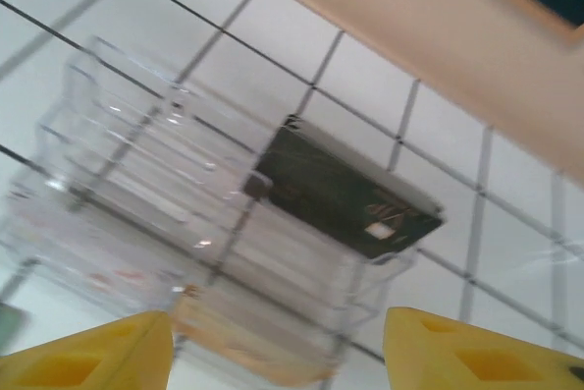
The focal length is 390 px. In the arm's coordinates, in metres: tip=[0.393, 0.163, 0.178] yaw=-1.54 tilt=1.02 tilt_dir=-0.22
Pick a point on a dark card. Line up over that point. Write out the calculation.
Dark card: at (348, 197)
Going straight down, the gripper lands at: (175, 373)
Offset right in the picture ≈ 0.059 m
Offset up in the picture ≈ 0.071 m
Picture right, in the arm's axes = (cos(yaw), sin(yaw)) = (cos(-1.54), sin(-1.54)) = (0.031, -1.000)
Picture up, in the arm's axes = (-sin(yaw), cos(yaw)) = (1.000, 0.031)
Move = offset right · picture right + offset up · picture up = 0.059 · (0.031, -1.000) + 0.071 · (1.000, 0.031) = (0.073, -0.057) m
Target = tip + move = (0.393, 0.163) + (0.073, -0.057) = (0.466, 0.106) m
Length of the move = √(0.073² + (-0.057)²) = 0.093 m
Lined up before moving (within 0.02 m)? 0.093 ≥ 0.02, so no
